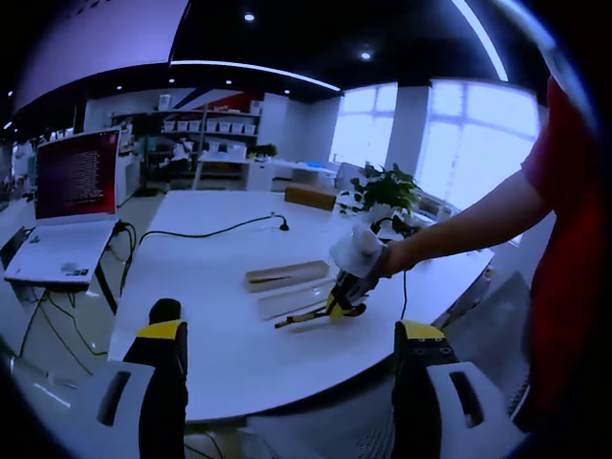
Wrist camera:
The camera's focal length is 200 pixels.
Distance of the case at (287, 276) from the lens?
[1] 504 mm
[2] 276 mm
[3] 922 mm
1
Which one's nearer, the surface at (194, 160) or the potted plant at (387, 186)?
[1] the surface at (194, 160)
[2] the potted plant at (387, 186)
2
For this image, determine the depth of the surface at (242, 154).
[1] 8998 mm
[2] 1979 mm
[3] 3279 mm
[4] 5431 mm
3
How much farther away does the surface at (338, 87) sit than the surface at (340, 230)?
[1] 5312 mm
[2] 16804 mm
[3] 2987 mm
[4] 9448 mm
3
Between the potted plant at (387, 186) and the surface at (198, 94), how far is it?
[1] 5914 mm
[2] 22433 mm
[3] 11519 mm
1
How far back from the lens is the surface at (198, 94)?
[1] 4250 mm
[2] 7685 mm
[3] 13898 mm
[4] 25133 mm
1
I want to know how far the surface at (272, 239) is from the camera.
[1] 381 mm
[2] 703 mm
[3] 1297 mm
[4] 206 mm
2
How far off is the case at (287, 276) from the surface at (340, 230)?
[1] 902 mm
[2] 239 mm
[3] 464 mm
3
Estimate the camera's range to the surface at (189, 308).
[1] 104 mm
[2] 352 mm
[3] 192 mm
2
